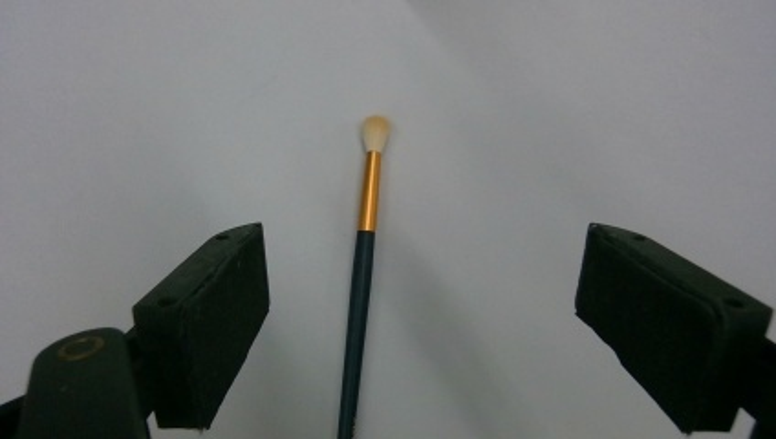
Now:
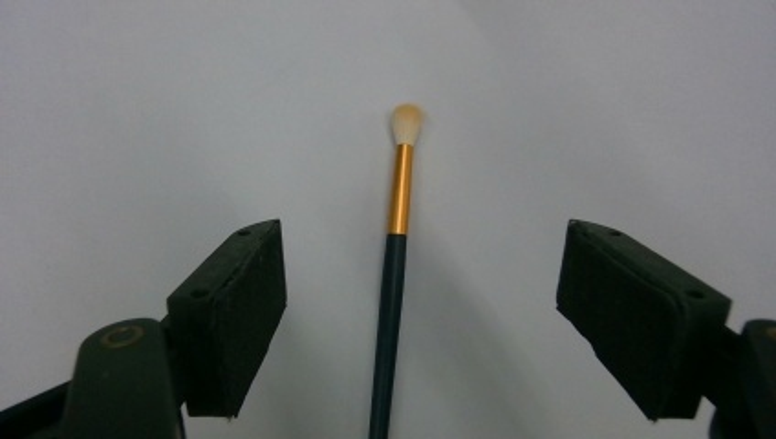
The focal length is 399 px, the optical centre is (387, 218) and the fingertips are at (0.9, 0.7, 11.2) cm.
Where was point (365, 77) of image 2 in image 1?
[339, 90]
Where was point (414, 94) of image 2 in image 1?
[386, 104]
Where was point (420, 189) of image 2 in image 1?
[388, 192]
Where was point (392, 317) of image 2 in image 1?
[360, 311]
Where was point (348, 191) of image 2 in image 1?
[322, 193]
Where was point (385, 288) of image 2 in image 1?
[355, 279]
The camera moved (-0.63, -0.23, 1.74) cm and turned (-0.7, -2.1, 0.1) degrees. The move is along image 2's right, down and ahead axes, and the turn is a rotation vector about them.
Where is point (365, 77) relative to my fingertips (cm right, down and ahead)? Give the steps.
Match in image 1: (339, 90)
Lens distortion: small
With the camera's turn undone = (339, 90) rotated by (0.7, 2.1, -0.1) degrees = (353, 85)
Shift in x = 353 - 365 = -12 px
Pixels from centre = 353 - 387 = -34 px
Depth = (focal length * move right - pixels from centre * move ahead) / shift = (399 * (-0.63) - (-34) * 1.74) / (-12) = (-251.37 - (-59.16)) / (-12) = -192.21 / (-12) = 16.0 cm
Right of the camera = (x - centre x) * depth / focal length = (365 - 387) * 16.0 / 399 = -0.9 cm
Down from the camera = (y - centre y) * depth / focal length = (77 - 218) * 16.0 / 399 = -5.7 cm
Offset = (right, down, depth) - fingertips = (-0.9, -5.7, 16.0) - (0.9, 0.7, 11.2) = (-1.8, -6.4, 4.8) cm
Would the fingertips close on that exact spot? no
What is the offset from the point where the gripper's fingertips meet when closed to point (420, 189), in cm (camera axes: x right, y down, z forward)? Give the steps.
Match in image 1: (388, 192)
Lens distortion: small
With the camera's turn undone = (388, 192) rotated by (0.7, 2.1, -0.1) degrees = (403, 187)
Shift in x = 403 - 420 = -17 px
Pixels from centre = 403 - 387 = 16 px
Depth = (focal length * move right - pixels from centre * move ahead) / shift = (399 * (-0.63) - 16 * 1.74) / (-17) = (-251.37 - 27.84) / (-17) = -279.21 / (-17) = 16.4 cm
Right of the camera = (x - centre x) * depth / focal length = (420 - 387) * 16.4 / 399 = 1.4 cm
Down from the camera = (y - centre y) * depth / focal length = (189 - 218) * 16.4 / 399 = -1.2 cm
Offset = (right, down, depth) - fingertips = (1.4, -1.2, 16.4) - (0.9, 0.7, 11.2) = (0.5, -1.9, 5.2) cm
Would the fingertips close on that exact spot? no
